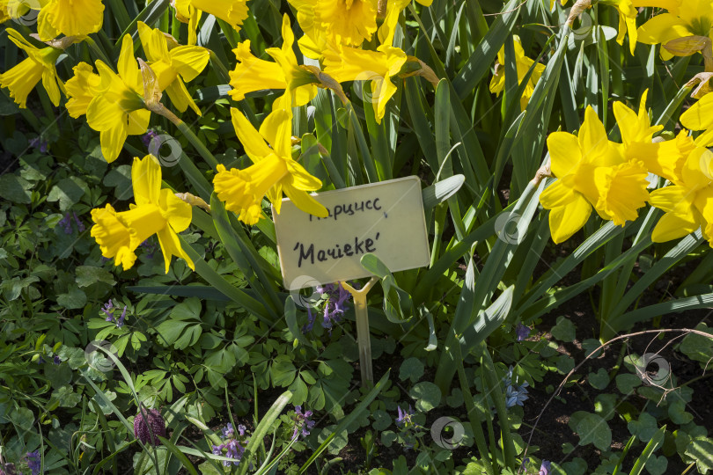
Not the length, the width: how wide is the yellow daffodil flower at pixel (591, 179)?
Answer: 3.3 in
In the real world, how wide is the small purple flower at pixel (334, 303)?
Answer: 1.1 in
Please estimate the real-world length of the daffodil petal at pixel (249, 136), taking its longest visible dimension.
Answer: 1.6 in
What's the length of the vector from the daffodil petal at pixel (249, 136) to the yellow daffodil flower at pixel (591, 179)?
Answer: 9.3 in
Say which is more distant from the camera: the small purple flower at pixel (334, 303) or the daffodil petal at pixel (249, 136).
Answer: the small purple flower
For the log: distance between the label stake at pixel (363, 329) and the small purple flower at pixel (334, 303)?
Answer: 2.1 in
